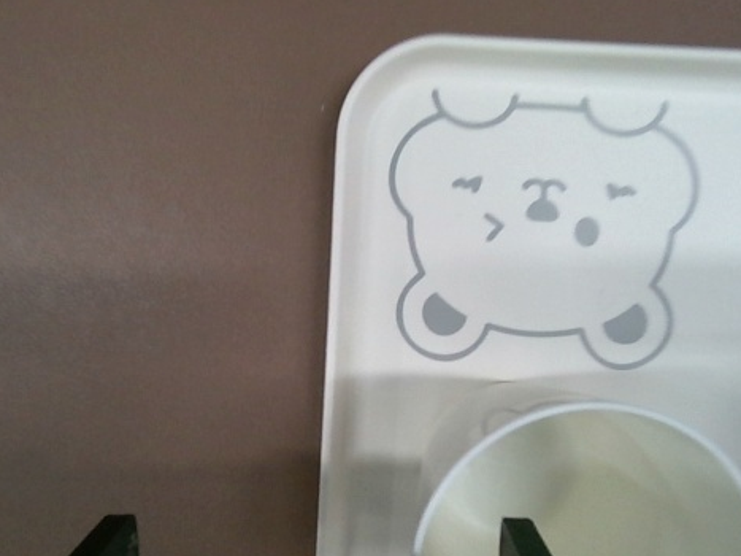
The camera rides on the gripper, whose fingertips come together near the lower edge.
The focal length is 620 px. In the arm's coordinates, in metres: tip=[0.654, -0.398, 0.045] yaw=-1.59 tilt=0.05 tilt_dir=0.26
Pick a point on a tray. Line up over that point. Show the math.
Tray: pixel (362, 389)
Going straight down, the gripper lands at: (329, 495)
Gap right in the image ~ 0.011 m
Gap up in the image ~ 0.036 m
Image right, in the arm's axes = (cos(yaw), sin(yaw)) = (cos(-1.59), sin(-1.59)) = (-0.019, -1.000)
Image up, in the arm's axes = (-sin(yaw), cos(yaw)) = (1.000, -0.019)
Move = gap right * image right + gap up * image up = 0.011 * (-0.019, -1.000) + 0.036 * (1.000, -0.019) = (0.036, -0.012) m
Target = tip + move = (0.654, -0.398) + (0.036, -0.012) = (0.690, -0.410) m
Distance to move = sqrt(0.036**2 + (-0.012)**2) = 0.038 m
Already lined up (within 0.02 m)? 0.038 >= 0.02, so no
